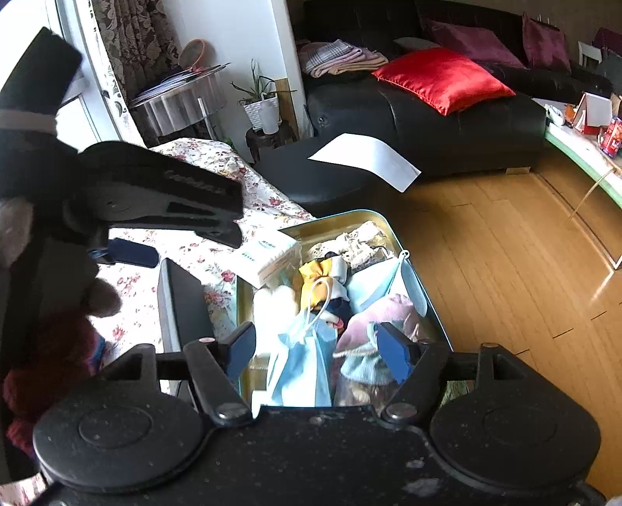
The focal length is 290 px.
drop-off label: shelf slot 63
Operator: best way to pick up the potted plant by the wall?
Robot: Grip the pot gently, keep it upright
Operator: checking depth order, the spot at pixel 472,147 or the pleated blue mask at 307,362 nearer the camera?
Robot: The pleated blue mask at 307,362
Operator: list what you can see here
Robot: A container of masks and cloth items, a black sofa with red and purple cushions, a potted plant, a floral cloth, a sheet of paper and a side table.
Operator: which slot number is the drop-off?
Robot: The drop-off is shelf slot 63.
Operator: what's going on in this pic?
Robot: A black gripper is positioned over a container of mixed soft items in a living room with a dark sofa and a wood-look floor.
